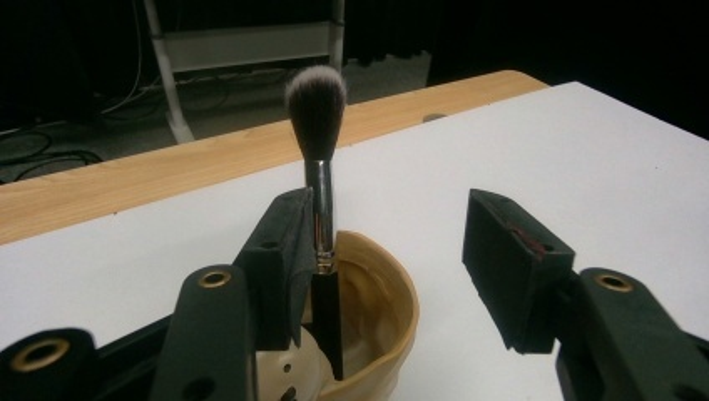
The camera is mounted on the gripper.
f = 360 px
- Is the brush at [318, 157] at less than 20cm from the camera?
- Yes.
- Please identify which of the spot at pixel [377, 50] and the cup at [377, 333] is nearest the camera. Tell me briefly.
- That would be the cup at [377, 333].
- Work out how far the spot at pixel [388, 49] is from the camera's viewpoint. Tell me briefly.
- Around 227.9cm.
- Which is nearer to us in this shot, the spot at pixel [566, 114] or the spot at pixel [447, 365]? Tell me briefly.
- The spot at pixel [447, 365] is the nearer one.
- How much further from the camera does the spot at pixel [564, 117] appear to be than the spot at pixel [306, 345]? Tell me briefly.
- 34.9cm, approximately.
